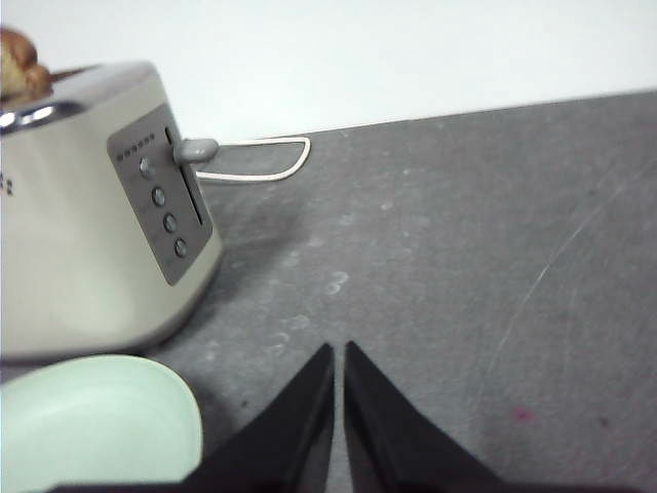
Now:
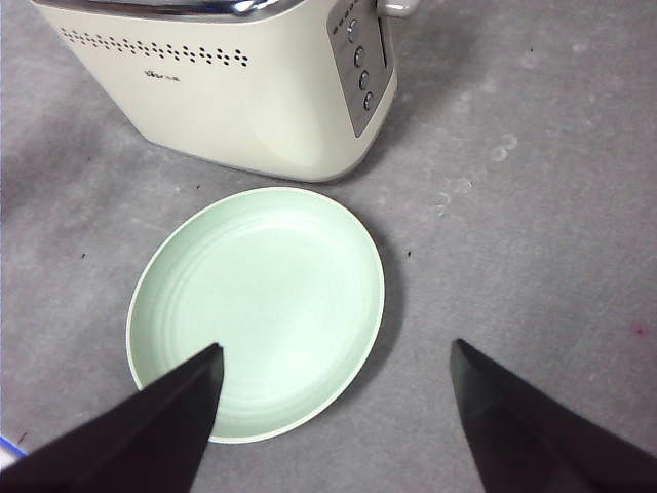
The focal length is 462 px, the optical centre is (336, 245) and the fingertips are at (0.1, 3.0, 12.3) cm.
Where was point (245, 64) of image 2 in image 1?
[11, 191]
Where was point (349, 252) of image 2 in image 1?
[163, 415]
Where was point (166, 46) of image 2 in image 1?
out of view
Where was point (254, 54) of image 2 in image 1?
[20, 179]
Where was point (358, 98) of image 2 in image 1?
[165, 240]
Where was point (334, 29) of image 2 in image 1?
[118, 155]
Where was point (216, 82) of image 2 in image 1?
out of view
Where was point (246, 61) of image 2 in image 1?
[12, 187]
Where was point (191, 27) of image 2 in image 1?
out of view
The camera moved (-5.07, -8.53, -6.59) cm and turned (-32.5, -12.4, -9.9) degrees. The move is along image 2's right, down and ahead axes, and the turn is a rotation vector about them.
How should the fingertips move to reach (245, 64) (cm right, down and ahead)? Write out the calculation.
In image 1: (11, 191)
Lens distortion: small
Without the rotation = (11, 191) rotated by (32.5, 12.4, 9.9) degrees = (114, -163)
Shift in y = -163 − 64 = -227 px
Pixels from centre = -163 − 245 = -408 px
Depth = (focal length × move down − pixels from centre × move ahead) / shift = (462 × (-8.53) − (-408) × (-6.59)) / (-227) = (-3940.86 − 2688.72) / (-227) = -6629.58 / (-227) = 29.2 cm
Right of the camera = (x − centre x) × depth / focal length = (245 − 336) × 29.2 / 462 = -5.8 cm
Down from the camera = (y − centre y) × depth / focal length = (64 − 245) × 29.2 / 462 = -11.4 cm
Offset = (right, down, depth) − fingertips = (-5.8, -11.4, 29.2) − (0.1, 3.0, 12.3) = (-5.9, -14.4, 16.9) cm
Between the fingers? no
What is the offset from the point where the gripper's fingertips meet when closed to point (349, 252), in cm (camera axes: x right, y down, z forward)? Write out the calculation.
In image 1: (163, 415)
Lens distortion: small
Without the rotation = (163, 415) rotated by (32.5, 12.4, 9.9) degrees = (273, 121)
Shift in y = 121 − 252 = -131 px
Pixels from centre = 121 − 245 = -124 px
Depth = (focal length × move down − pixels from centre × move ahead) / shift = (462 × (-8.53) − (-124) × (-6.59)) / (-131) = (-3940.86 − 817.16) / (-131) = -4758.02 / (-131) = 36.3 cm
Right of the camera = (x − centre x) × depth / focal length = (349 − 336) × 36.3 / 462 = 1.0 cm
Down from the camera = (y − centre y) × depth / focal length = (252 − 245) × 36.3 / 462 = 0.5 cm
Offset = (right, down, depth) − fingertips = (1.0, 0.5, 36.3) − (0.1, 3.0, 12.3) = (0.9, -2.5, 24.0) cm
Between the fingers? no
